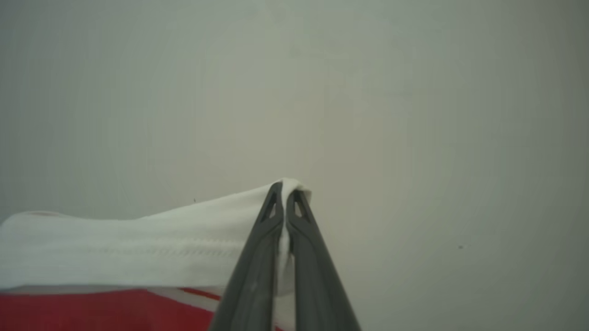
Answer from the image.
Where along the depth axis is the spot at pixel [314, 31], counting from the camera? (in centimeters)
41.3 centimeters
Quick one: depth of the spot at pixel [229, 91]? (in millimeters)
436 millimeters
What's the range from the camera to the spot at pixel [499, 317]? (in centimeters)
41.1 centimeters
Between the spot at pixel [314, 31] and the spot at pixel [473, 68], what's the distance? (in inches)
11.4 inches
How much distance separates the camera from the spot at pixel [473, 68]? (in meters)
0.381 meters
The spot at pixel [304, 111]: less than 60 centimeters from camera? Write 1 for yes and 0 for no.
1
